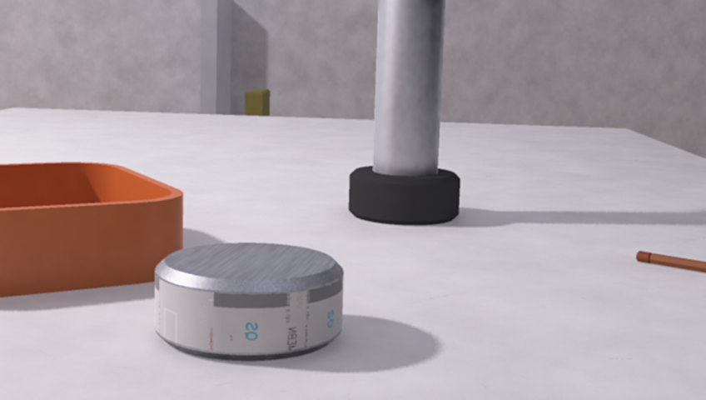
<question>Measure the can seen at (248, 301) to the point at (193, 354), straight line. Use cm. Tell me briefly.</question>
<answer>roughly 3.7cm</answer>
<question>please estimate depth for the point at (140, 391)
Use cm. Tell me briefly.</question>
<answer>Depth: 38.3cm.</answer>
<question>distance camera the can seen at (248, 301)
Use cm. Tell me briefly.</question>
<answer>Close to 41.4cm.</answer>
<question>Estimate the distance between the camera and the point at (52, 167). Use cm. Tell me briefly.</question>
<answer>Close to 68.4cm.</answer>
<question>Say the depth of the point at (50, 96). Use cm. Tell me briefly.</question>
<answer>Depth: 277.1cm.</answer>
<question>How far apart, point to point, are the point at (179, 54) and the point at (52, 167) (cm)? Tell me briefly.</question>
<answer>They're about 221.1cm apart.</answer>
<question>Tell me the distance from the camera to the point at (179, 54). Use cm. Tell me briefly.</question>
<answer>Around 284.1cm.</answer>
